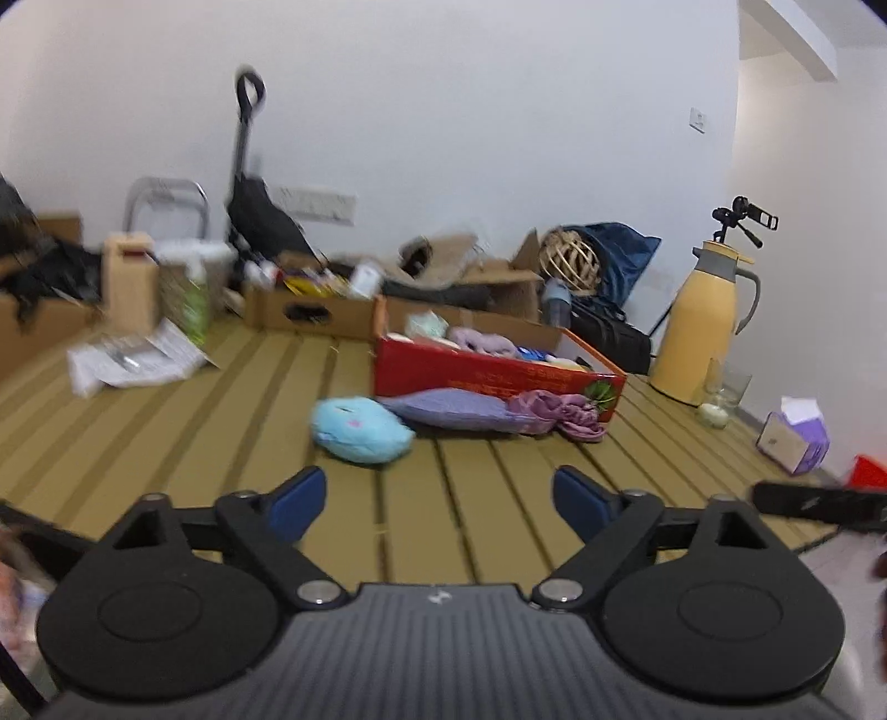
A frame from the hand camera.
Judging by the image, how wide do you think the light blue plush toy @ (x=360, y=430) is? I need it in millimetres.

Close to 93 millimetres.

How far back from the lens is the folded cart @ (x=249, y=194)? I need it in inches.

The folded cart @ (x=249, y=194) sits about 34.4 inches away.

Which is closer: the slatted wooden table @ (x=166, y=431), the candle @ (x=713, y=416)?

The slatted wooden table sits closer.

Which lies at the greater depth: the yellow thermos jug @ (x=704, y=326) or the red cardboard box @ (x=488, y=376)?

The yellow thermos jug.

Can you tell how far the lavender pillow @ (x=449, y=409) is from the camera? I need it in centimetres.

40.4 centimetres from the camera.

